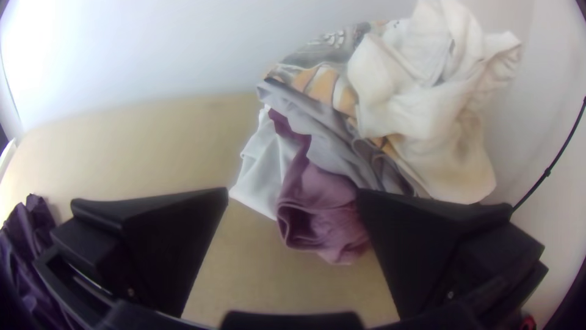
Question: I'd like the distance from the camera to pixel [456, 76]. In centimetres, please. Tell me briefly.
Answer: Pixel [456, 76] sits about 11.2cm away.

Question: What's the camera's distance to pixel [243, 116], in centimetres? Tell me briefly.
Answer: 37.0cm.

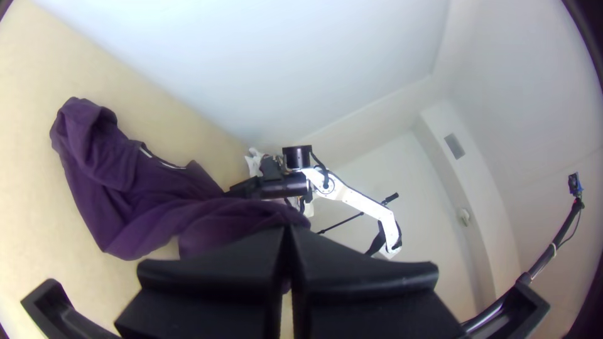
Question: I'd like the distance from the camera to pixel [410, 241]. In centimetres, please. Tell me briefly.
Answer: Pixel [410, 241] sits about 182.5cm away.

Question: What's the camera's distance to pixel [436, 195], in centimetres? Tell me briefly.
Answer: 183.5cm.

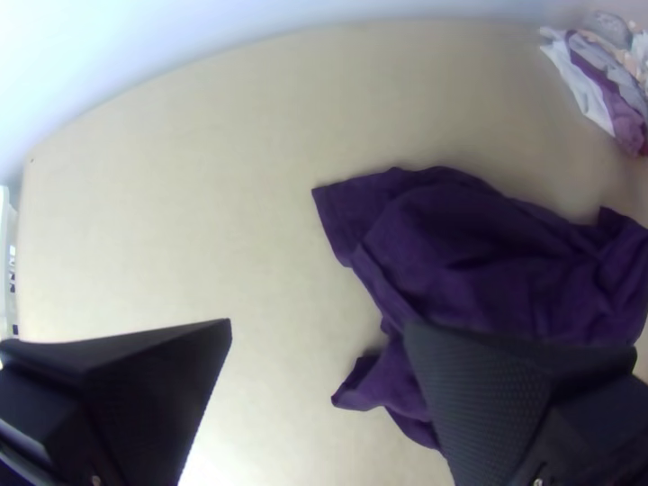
Question: I'd like the distance from the camera to pixel [128, 324]. In centimetres, please. Tell me briefly.
Answer: Pixel [128, 324] sits about 26.3cm away.

Question: What's the camera's distance to pixel [364, 276], in centimetres? Tell me briefly.
Answer: 24.5cm.

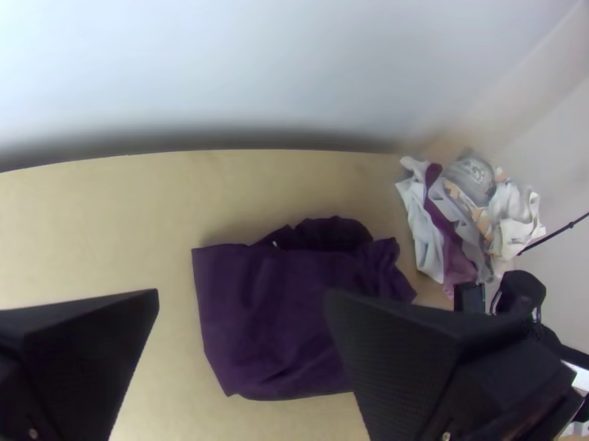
Question: I'd like the distance from the camera to pixel [125, 68]. In centimetres, please. Tell me briefly.
Answer: Pixel [125, 68] sits about 29.8cm away.

Question: What's the camera's distance to pixel [338, 385], in centimetres? Tell me briefly.
Answer: 29.8cm.

